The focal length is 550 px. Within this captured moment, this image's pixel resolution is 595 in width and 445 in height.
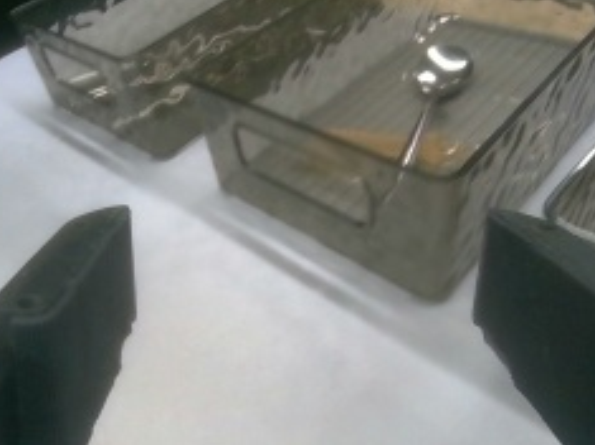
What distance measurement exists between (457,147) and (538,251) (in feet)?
0.820

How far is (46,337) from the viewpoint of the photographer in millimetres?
63

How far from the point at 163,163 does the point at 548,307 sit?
11.90 inches

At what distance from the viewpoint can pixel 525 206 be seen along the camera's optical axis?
0.943 ft

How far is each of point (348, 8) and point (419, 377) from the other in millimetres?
241

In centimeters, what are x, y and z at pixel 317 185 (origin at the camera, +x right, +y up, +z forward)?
(0.9, 1.8, 27.0)

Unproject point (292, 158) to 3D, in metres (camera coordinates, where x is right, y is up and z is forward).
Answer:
(-0.003, 0.032, 0.269)

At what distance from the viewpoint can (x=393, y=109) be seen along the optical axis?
0.364 m

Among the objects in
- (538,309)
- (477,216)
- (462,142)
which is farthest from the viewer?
(462,142)

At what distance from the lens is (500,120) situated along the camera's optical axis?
34.2 centimetres

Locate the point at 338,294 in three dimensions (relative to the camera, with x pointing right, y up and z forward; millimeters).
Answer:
(19, -34, 265)

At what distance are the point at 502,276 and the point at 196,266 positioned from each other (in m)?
0.212

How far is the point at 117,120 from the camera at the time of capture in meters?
0.359

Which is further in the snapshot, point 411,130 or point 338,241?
point 411,130

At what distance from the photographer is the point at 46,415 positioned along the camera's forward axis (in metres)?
0.066

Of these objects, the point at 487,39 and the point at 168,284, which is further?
the point at 487,39

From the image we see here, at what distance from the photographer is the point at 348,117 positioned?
364mm

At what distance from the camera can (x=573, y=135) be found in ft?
1.012

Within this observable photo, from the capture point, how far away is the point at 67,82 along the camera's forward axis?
380 millimetres

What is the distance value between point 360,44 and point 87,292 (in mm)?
347

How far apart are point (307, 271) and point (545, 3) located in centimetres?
27.5

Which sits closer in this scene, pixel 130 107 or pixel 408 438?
pixel 408 438

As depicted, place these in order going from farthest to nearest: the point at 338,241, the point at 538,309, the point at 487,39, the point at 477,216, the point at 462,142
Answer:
1. the point at 487,39
2. the point at 462,142
3. the point at 338,241
4. the point at 477,216
5. the point at 538,309
